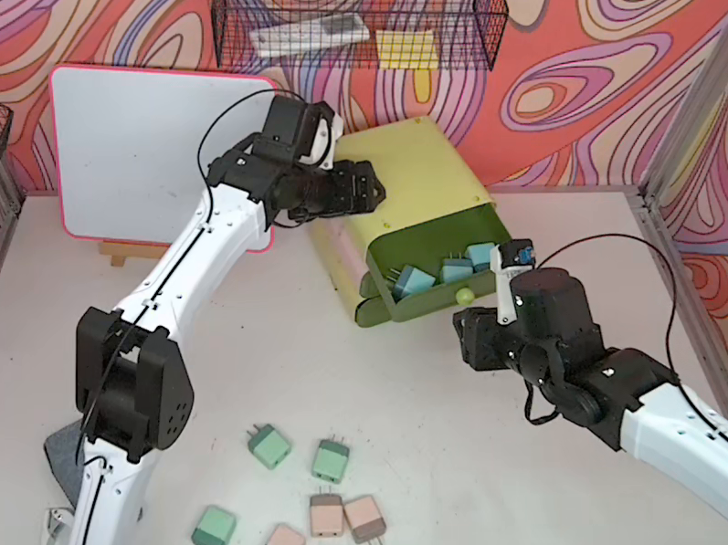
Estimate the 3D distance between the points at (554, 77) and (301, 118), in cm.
55.7
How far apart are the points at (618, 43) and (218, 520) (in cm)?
91.3
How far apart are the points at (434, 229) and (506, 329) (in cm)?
20.8
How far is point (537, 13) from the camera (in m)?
1.00
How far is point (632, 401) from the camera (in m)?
0.56
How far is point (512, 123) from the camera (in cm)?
116.1
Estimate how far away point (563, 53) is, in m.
1.06
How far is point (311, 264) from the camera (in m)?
1.13
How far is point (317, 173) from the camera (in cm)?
80.9
